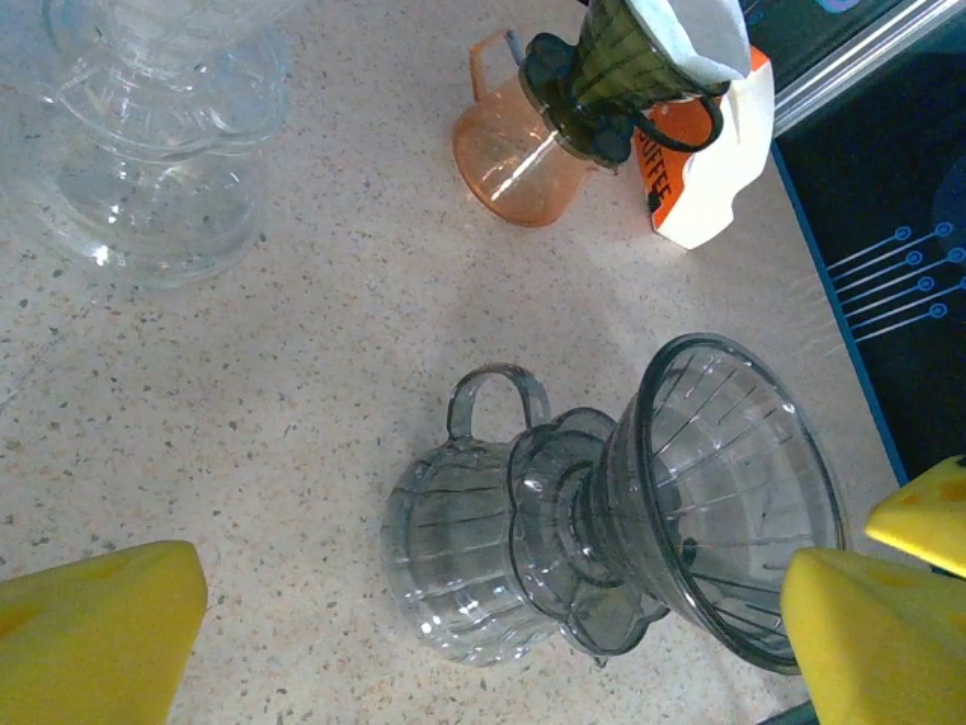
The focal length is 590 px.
If a flash went off at the camera, which object would its light reach last, the tilted-looking dripper seen at (740,484) or the orange server?
[1] the orange server
[2] the tilted-looking dripper
[1] the orange server
If the photo is rotated 90 degrees clockwise, which ends up farther right: the tilted-looking dripper seen at (740,484) or the white coffee filter?
[1] the white coffee filter
[2] the tilted-looking dripper
[1] the white coffee filter
Is the dark dripper seen at (621,68) inside a full-height crop that spans from the image's left edge to the gripper?
[1] no
[2] yes
[1] no
Hooking the white coffee filter and towing it rightward across the picture would take it which way, away from the centre or toward the centre?
[1] away from the centre
[2] toward the centre
[1] away from the centre
If this photo were mirrored by mistake, on which side of the white coffee filter would the orange server appear, right or left?
[1] right
[2] left
[1] right
Would the orange server have to move leftward in the image to sit directly above or below the tilted-looking dripper seen at (740,484)?
[1] yes
[2] no
[2] no
